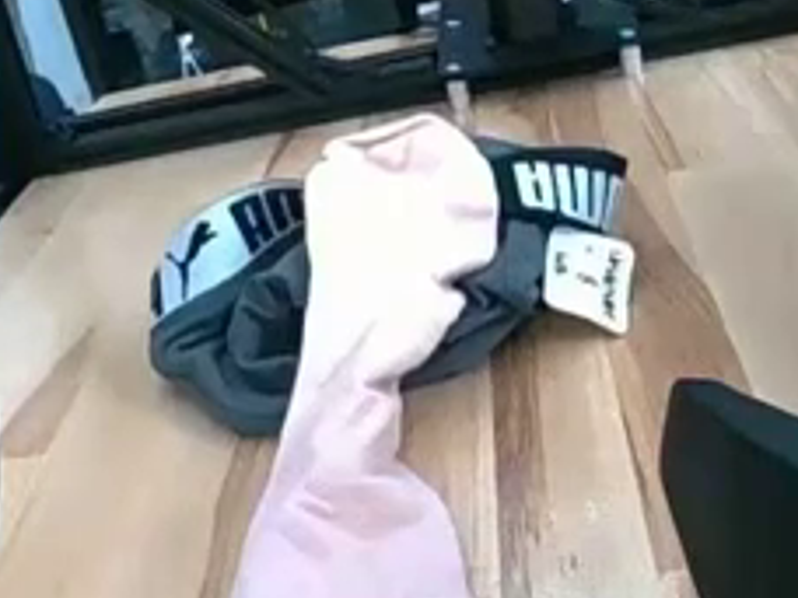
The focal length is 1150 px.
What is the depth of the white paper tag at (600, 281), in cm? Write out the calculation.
Real size: about 3.3 cm
Edge pixels: (544, 276), (631, 285)
Size in the image = sqrt((631 - 544)^2 + (285 - 276)^2) = 87 px
Distance from the camera = focal length * real size / size in the image = 1150 * 3.3 / 87 = 43.6 cm
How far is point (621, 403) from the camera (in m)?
0.398
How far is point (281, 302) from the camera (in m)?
0.469
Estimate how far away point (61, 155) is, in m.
0.829
